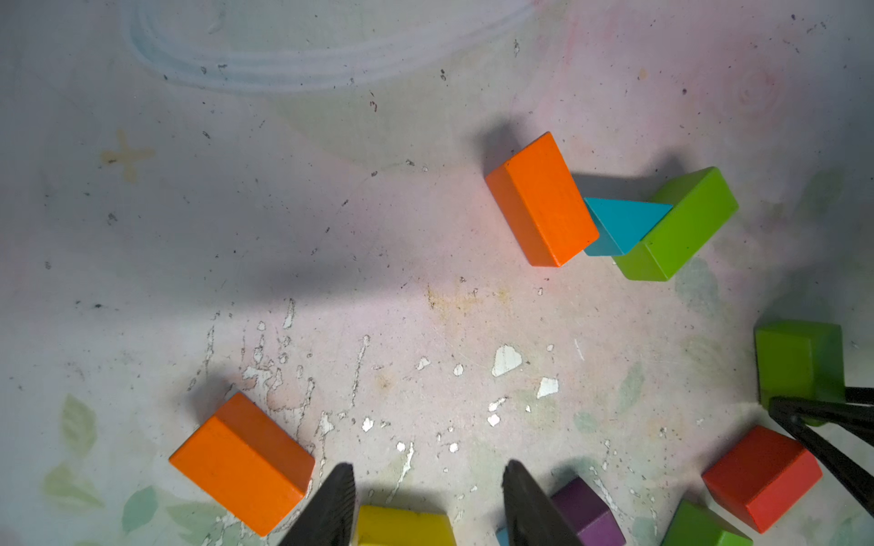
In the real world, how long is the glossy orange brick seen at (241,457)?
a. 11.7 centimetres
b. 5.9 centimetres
b
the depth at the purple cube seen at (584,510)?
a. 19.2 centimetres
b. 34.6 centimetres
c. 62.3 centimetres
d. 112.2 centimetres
a
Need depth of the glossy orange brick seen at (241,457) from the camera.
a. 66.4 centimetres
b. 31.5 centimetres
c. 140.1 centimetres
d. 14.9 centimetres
d
